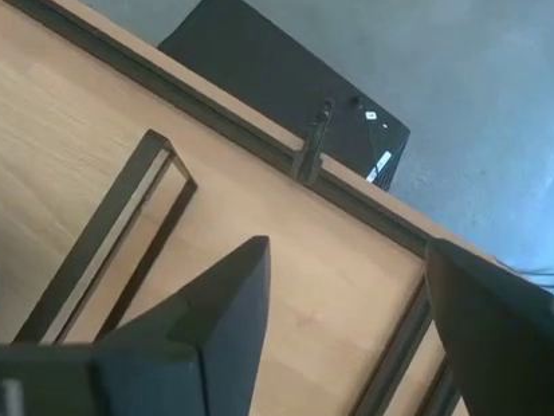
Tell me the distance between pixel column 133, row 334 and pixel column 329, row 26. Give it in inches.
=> Roughly 58 in in a straight line.
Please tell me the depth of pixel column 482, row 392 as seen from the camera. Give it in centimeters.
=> Depth: 8 cm.
